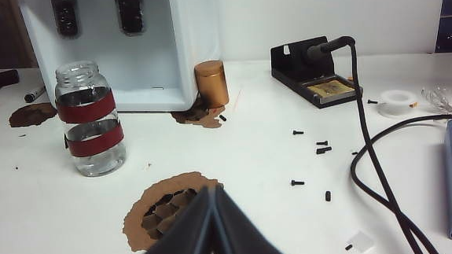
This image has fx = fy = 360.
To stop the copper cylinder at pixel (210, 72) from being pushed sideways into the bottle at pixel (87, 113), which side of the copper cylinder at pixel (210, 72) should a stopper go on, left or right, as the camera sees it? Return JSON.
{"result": "left"}
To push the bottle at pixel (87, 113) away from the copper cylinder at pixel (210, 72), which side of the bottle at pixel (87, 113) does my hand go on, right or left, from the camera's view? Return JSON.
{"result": "right"}
